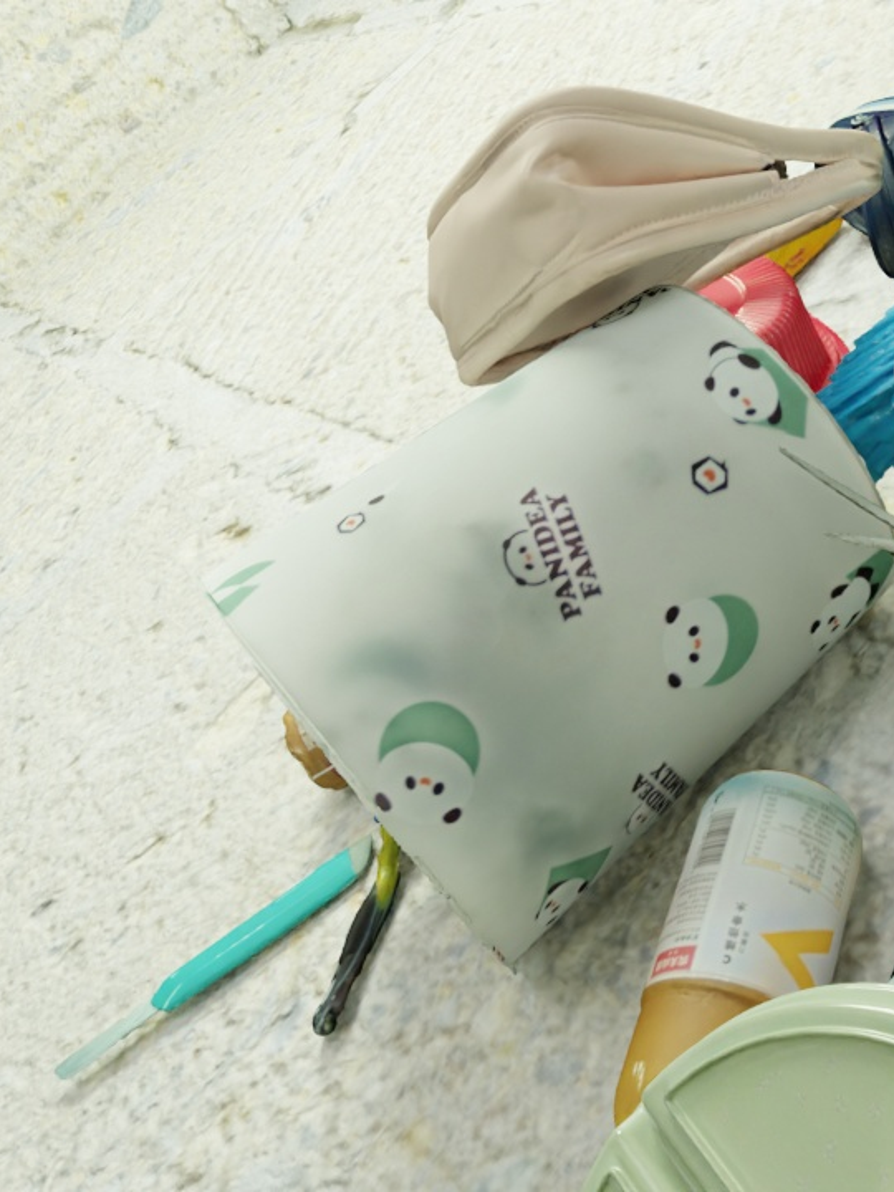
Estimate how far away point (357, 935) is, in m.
0.772
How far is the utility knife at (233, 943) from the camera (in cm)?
83.5
